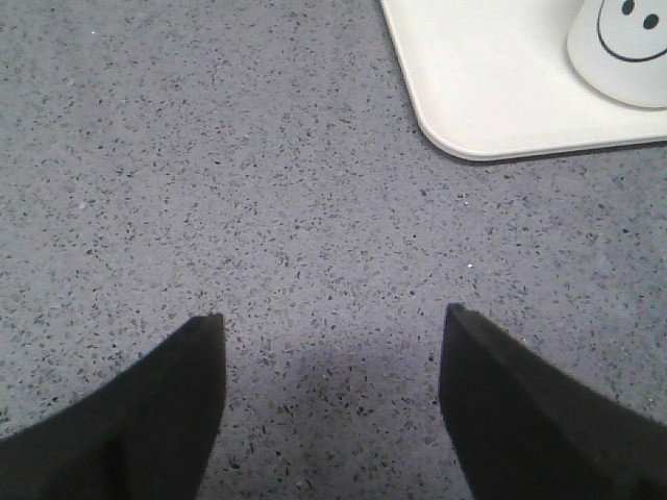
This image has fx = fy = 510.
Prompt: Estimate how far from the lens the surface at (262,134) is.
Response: 292 millimeters.

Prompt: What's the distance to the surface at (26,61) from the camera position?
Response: 308 millimeters.

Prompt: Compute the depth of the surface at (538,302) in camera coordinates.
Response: 253 millimeters.

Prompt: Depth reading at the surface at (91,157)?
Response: 278 millimeters.

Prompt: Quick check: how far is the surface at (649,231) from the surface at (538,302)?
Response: 81 millimeters.

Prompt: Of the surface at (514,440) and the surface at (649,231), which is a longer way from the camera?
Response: The surface at (649,231).

